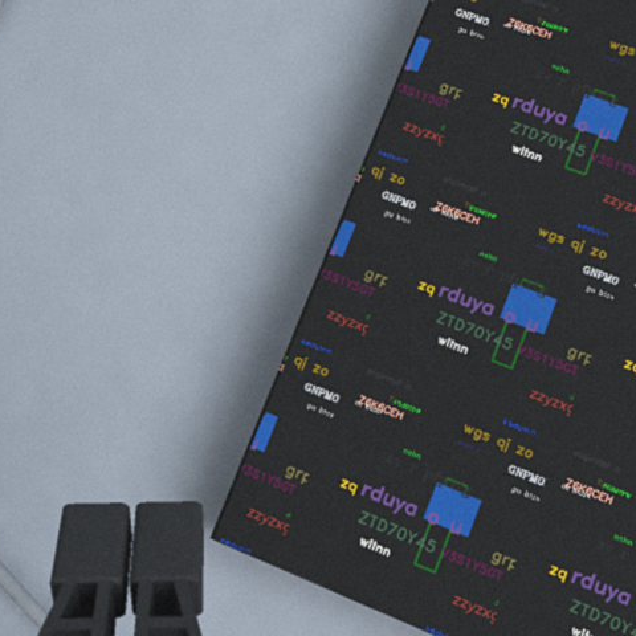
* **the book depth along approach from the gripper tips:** 93 mm.
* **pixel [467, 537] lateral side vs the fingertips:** Right.
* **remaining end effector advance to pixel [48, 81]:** 174 mm.
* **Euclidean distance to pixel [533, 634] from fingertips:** 130 mm.
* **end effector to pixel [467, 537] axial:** 60 mm.
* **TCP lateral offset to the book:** Right: 95 mm.
